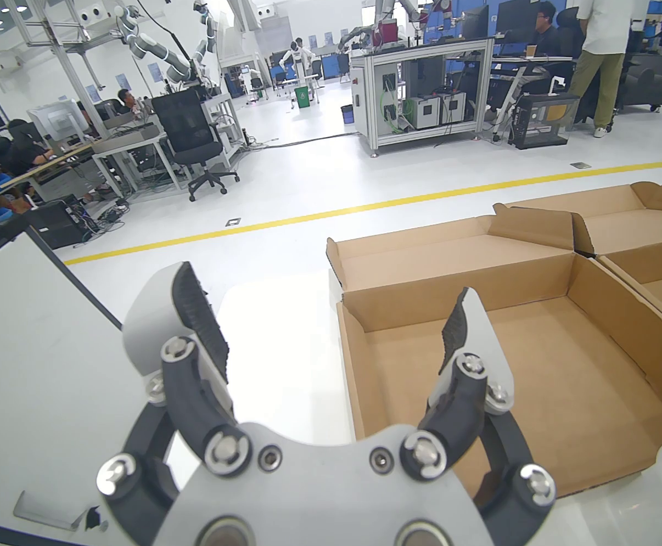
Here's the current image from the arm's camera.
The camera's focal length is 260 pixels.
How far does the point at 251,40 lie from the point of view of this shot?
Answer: About 211.4 in
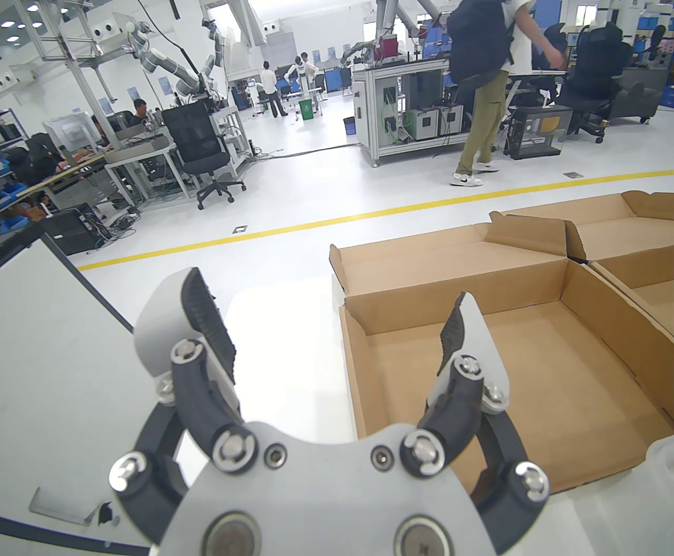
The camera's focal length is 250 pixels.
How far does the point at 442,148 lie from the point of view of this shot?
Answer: About 122.0 in
